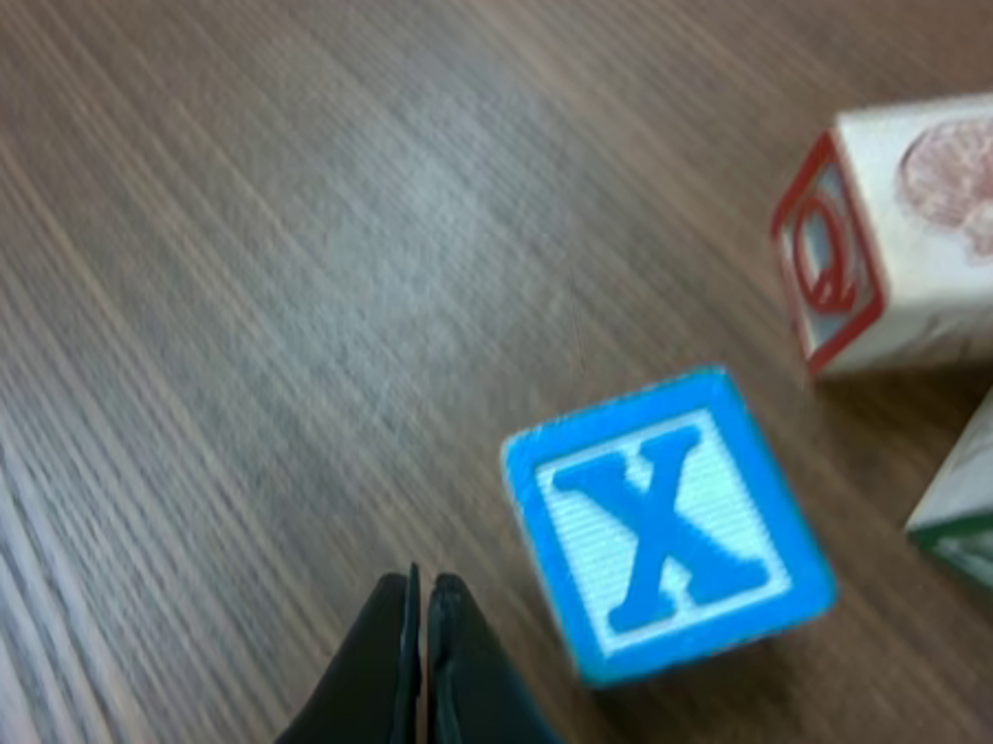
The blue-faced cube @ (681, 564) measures 30 millimeters across.
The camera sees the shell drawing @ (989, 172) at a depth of 92 millimeters.
